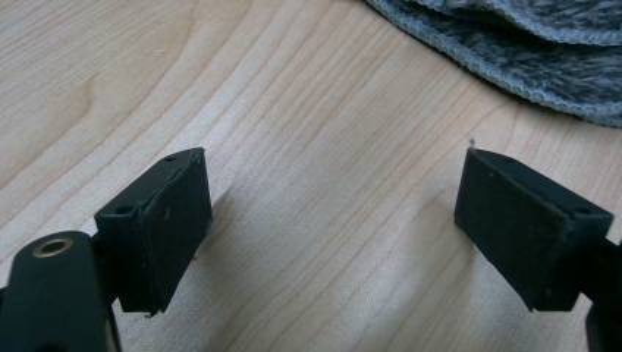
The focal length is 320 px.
Is point 233,50 less than 0.3 m away from where the picture was taken? -> Yep
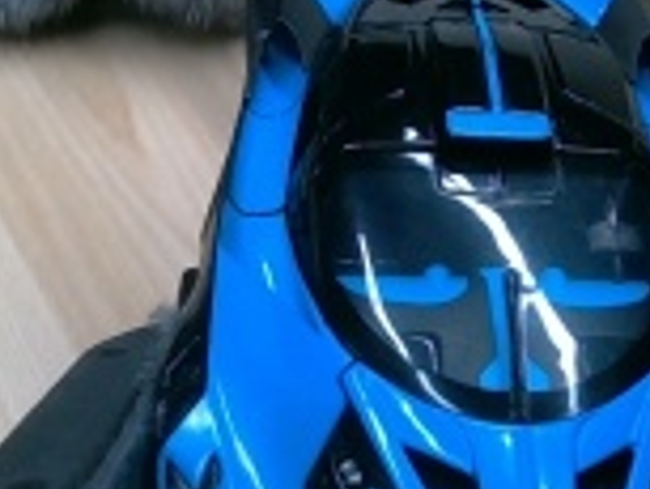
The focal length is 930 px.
Is point 346,125 less than 0.04 m away from where the picture was taken? -> Nope
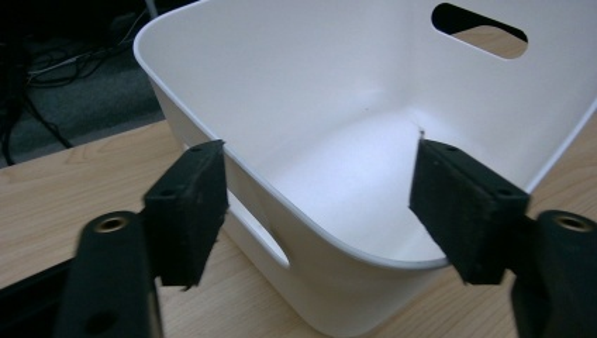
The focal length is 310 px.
Is point 386,61 less than 0.5 m away from where the picture was taken? -> Yep
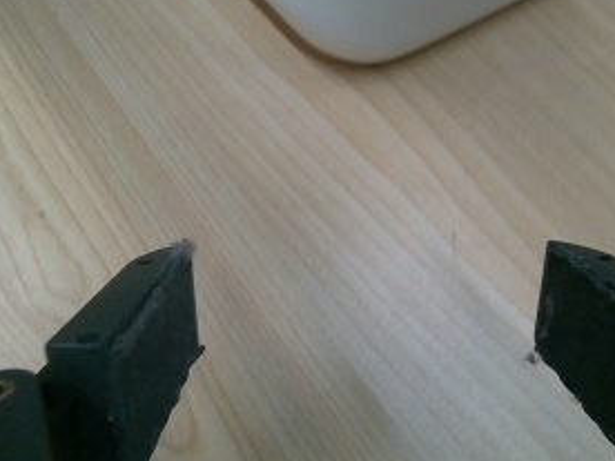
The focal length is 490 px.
Is point 422,306 less than 0.06 m away from where the picture was taken? -> Nope
